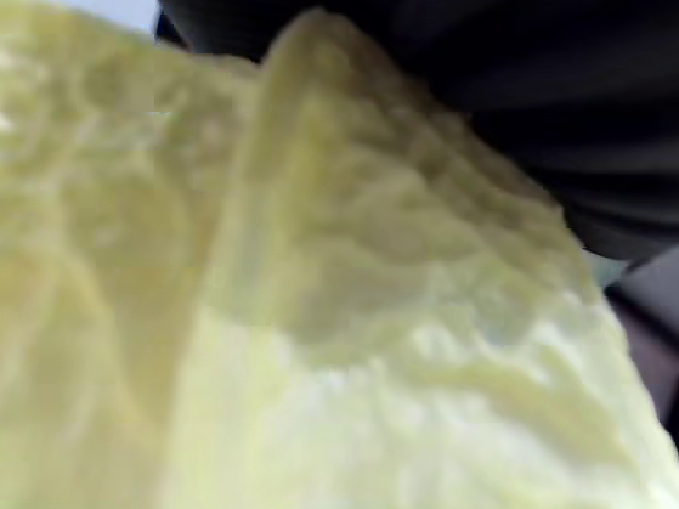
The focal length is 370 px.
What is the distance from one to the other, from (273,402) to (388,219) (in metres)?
0.04

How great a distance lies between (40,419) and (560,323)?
0.10 metres

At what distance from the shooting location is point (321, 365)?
2.58 inches

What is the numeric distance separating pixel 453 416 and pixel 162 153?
85mm

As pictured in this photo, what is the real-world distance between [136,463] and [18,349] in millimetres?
32

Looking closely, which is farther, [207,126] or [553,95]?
[207,126]

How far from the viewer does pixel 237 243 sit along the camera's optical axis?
76 mm

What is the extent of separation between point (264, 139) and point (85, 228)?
1.64 inches

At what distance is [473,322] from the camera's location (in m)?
0.07

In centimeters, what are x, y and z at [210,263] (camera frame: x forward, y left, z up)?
(7.6, 2.6, -0.2)

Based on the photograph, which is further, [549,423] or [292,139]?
[292,139]

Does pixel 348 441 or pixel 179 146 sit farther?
pixel 179 146

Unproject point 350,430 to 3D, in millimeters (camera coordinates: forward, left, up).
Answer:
(60, -2, -29)

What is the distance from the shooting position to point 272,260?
73 millimetres

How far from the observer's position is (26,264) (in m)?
0.08

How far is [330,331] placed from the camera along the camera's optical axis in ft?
0.22

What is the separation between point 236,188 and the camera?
0.08 meters

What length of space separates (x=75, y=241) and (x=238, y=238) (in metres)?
0.03

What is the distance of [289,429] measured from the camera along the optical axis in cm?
6.1

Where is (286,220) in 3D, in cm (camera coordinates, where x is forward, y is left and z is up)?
(7.5, 1.1, 0.7)

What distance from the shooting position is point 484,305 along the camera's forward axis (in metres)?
0.07
